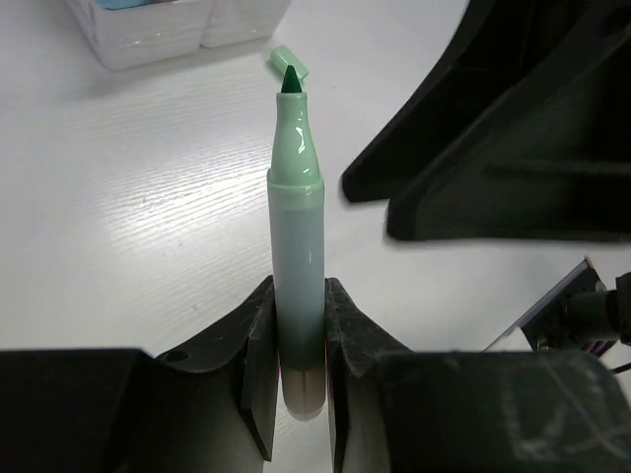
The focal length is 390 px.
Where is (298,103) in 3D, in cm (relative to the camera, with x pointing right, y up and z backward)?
(-0.5, 3.3, -9.2)

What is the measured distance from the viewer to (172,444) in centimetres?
3.7

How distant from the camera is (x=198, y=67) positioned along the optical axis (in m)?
0.37

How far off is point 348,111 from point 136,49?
0.731 ft

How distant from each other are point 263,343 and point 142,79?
13.36 inches

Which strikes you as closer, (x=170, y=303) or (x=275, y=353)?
(x=275, y=353)

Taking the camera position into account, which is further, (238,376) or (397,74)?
(397,74)

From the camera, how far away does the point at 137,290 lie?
0.976ft

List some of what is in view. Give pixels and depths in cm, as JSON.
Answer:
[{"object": "pale-green marker", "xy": [296, 227], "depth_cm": 9.7}, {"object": "white organiser box", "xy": [158, 49], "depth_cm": 33.4}]

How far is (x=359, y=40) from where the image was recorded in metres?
0.48

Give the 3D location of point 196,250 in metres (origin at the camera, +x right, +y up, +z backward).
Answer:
(-0.103, -0.007, -0.325)

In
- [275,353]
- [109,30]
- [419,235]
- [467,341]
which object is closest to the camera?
[275,353]

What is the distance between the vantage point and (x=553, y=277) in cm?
53.7

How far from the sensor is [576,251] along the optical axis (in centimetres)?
57.7

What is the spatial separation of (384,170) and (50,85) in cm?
30.2

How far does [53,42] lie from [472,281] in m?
0.48

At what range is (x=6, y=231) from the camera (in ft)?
0.88

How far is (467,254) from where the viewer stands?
471 mm
